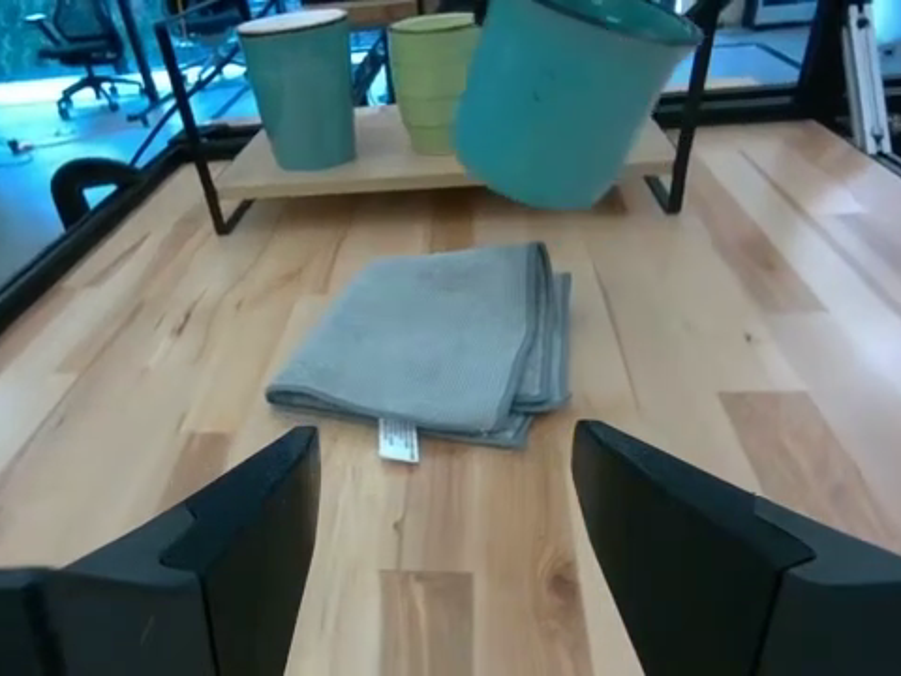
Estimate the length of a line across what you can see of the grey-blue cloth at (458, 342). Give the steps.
Physical span ~ 15.9 cm
Edge pixels: (307, 340), (568, 345)
Apparent span = sqrt((568 - 307)**2 + (345 - 340)**2) = 261 px
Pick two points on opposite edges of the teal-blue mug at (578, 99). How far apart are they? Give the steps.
Physical span ~ 9.2 cm
Edge pixels: (472, 64), (643, 121)
Apparent span = sqrt((643 - 472)**2 + (121 - 64)**2) = 180 px
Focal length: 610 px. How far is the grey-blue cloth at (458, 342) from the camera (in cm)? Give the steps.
Distance from the camera = focal length * physical span / apparent span = 610 * 15.9 / 261 = 37.2 cm
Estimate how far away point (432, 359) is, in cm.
35.7
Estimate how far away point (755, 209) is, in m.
0.498
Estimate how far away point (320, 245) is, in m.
0.530
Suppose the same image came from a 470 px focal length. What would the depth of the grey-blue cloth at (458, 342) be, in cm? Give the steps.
Distance from the camera = focal length * physical span / apparent span = 470 * 15.9 / 261 = 28.6 cm
